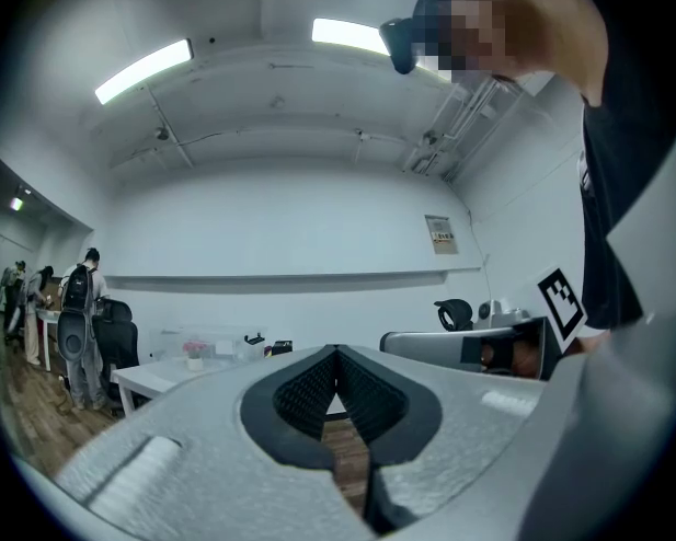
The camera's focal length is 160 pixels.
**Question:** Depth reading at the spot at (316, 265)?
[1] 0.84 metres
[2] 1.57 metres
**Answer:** 2

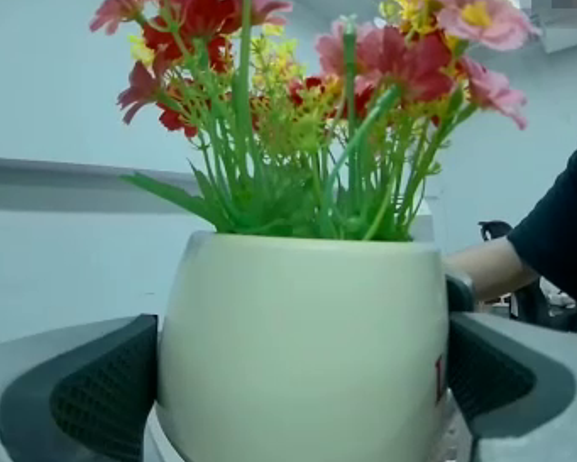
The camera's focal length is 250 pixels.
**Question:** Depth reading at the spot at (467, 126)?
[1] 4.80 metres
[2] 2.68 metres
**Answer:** 2

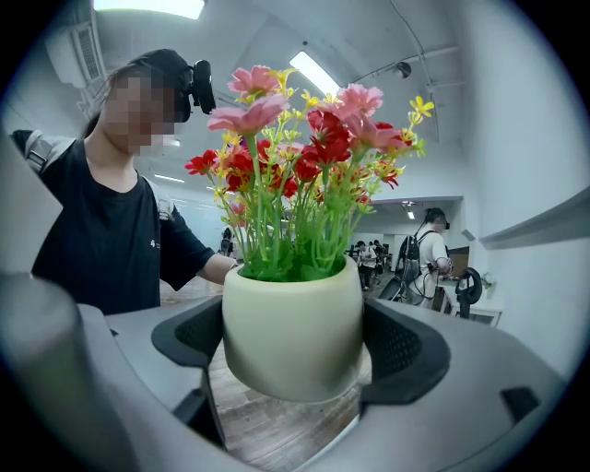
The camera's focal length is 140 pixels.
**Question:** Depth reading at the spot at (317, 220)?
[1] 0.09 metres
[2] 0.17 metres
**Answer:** 1

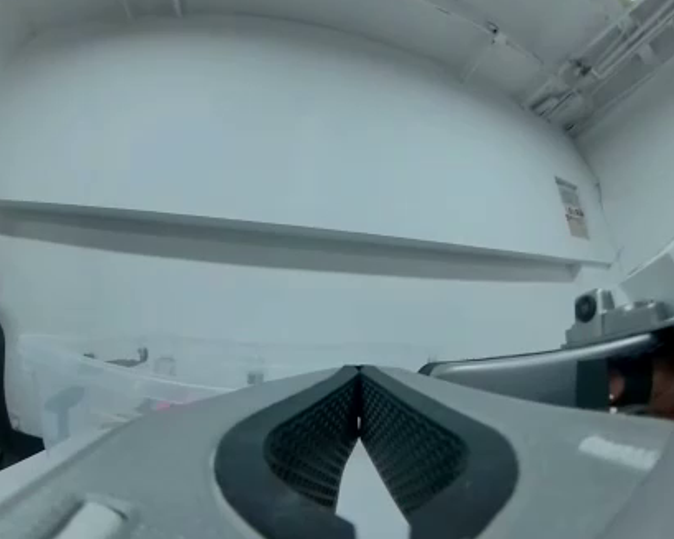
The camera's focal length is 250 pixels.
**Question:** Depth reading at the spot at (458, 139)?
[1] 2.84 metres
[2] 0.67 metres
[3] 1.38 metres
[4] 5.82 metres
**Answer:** 3

